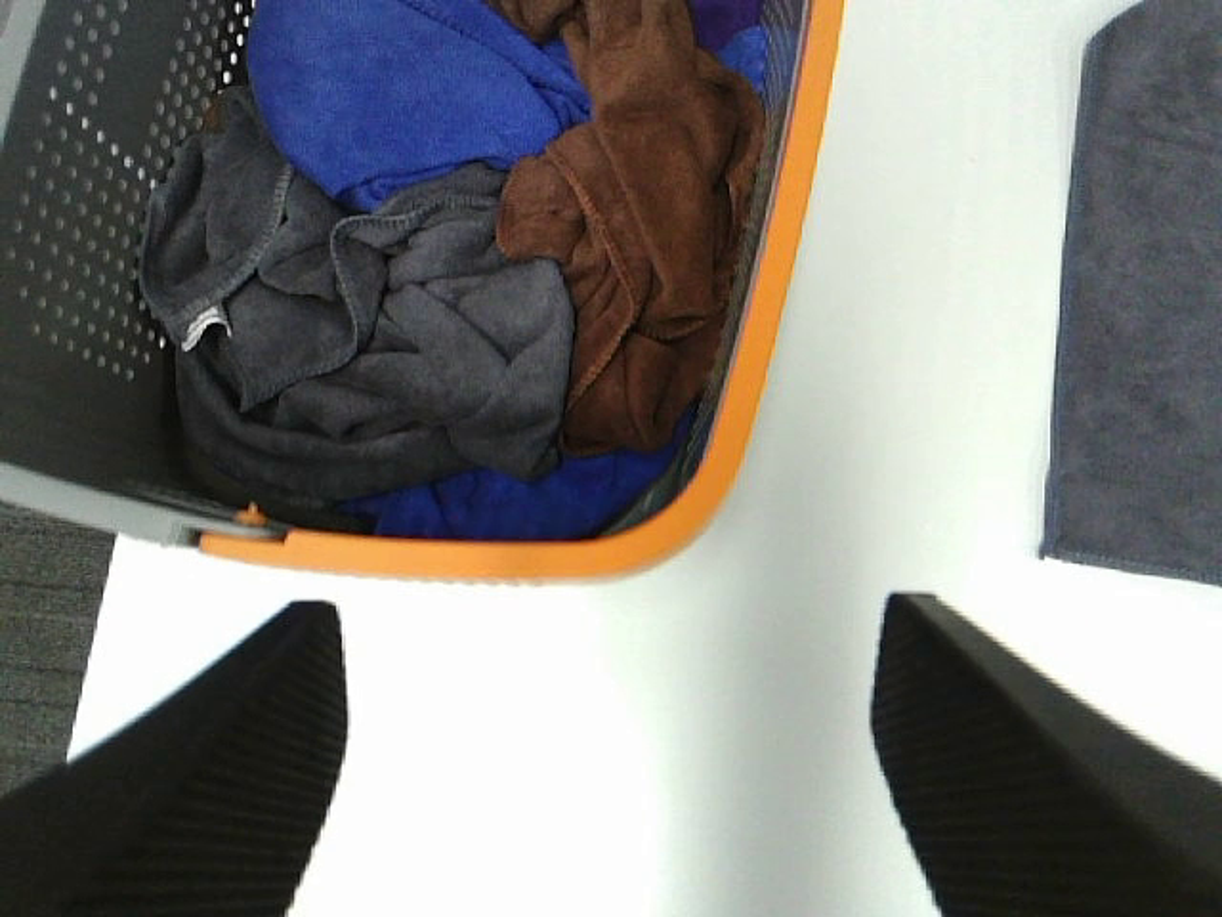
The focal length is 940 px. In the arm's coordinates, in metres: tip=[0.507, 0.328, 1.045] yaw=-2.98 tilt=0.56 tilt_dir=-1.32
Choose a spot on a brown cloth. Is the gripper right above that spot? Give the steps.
Brown cloth: pixel (634, 199)
Spot straight below the gripper: (629, 621)
Gap right in the picture ≈ 0.001 m
Gap up in the picture ≈ 0.170 m
Picture right, in the arm's axes = (cos(yaw), sin(yaw)) = (cos(-2.98), sin(-2.98)) = (-0.987, -0.161)
Picture up, in the arm's axes = (-sin(yaw), cos(yaw)) = (0.161, -0.987)
Move = gap right * picture right + gap up * picture up = 0.001 * (-0.987, -0.161) + 0.170 * (0.161, -0.987) = (0.026, -0.168) m
Target = tip + move = (0.507, 0.328) + (0.026, -0.168) = (0.533, 0.160) m
Distance to move = sqrt(0.026^2 + (-0.168)^2) = 0.170 m
Lined up (within 0.02 m)? 0.170 >= 0.02, so no
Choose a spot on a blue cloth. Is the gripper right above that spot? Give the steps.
Blue cloth: pixel (482, 505)
Spot straight below the gripper: (629, 621)
Gap right in the picture ≈ -0.062 m
Gap up in the picture ≈ 0.048 m
Picture right, in the arm's axes = (cos(yaw), sin(yaw)) = (cos(-2.98), sin(-2.98)) = (-0.987, -0.161)
Picture up, in the arm's axes = (-sin(yaw), cos(yaw)) = (0.161, -0.987)
Move = gap right * picture right + gap up * picture up = -0.062 * (-0.987, -0.161) + 0.048 * (0.161, -0.987) = (0.069, -0.037) m
Target = tip + move = (0.507, 0.328) + (0.069, -0.037) = (0.576, 0.291) m
Distance to move = sqrt(0.069^2 + (-0.037)^2) = 0.078 m
Lined up (within 0.02 m)? 0.078 >= 0.02, so no
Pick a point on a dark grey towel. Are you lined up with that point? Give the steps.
Dark grey towel: pixel (1135, 478)
Spot straight below the gripper: (629, 621)
Gap right in the picture ≈ 0.230 m
Gap up in the picture ≈ 0.069 m
Picture right, in the arm's axes = (cos(yaw), sin(yaw)) = (cos(-2.98), sin(-2.98)) = (-0.987, -0.161)
Picture up, in the arm's axes = (-sin(yaw), cos(yaw)) = (0.161, -0.987)
Move = gap right * picture right + gap up * picture up = 0.230 * (-0.987, -0.161) + 0.069 * (0.161, -0.987) = (-0.216, -0.105) m
Target = tip + move = (0.507, 0.328) + (-0.216, -0.105) = (0.291, 0.223) m
Distance to move = sqrt((-0.216)^2 + (-0.105)^2) = 0.240 m
Lined up (within 0.02 m)? 0.240 >= 0.02, so no
